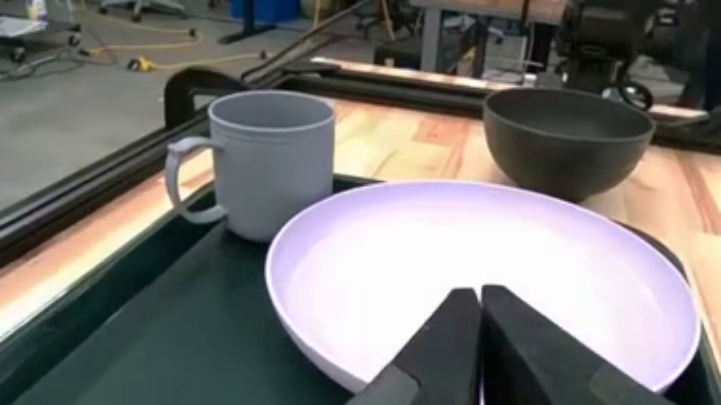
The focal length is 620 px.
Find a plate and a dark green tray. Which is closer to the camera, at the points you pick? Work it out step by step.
Plate: pixel (392, 242), depth ≈ 44.4 cm
Dark green tray: pixel (160, 352), depth ≈ 33.6 cm
Compare the depths: 33.6 < 44.4
Closer: dark green tray
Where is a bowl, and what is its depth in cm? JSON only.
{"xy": [579, 154], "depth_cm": 48.7}
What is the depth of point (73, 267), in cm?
40.2
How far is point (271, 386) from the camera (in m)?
0.319
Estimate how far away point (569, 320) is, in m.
0.389
